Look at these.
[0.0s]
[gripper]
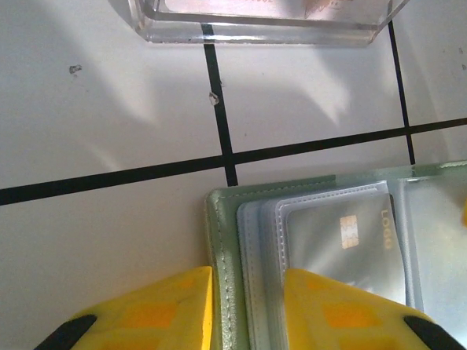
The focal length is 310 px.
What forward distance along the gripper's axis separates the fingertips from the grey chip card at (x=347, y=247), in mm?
19
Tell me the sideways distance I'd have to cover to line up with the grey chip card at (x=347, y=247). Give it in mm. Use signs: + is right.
36
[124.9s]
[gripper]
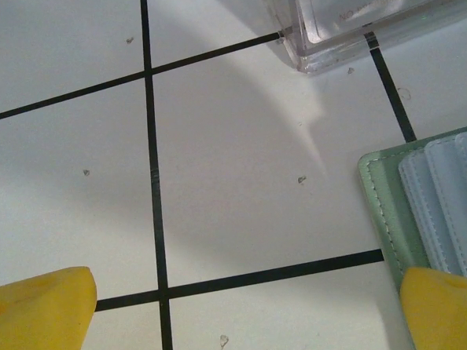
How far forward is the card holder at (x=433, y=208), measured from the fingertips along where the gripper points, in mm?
11
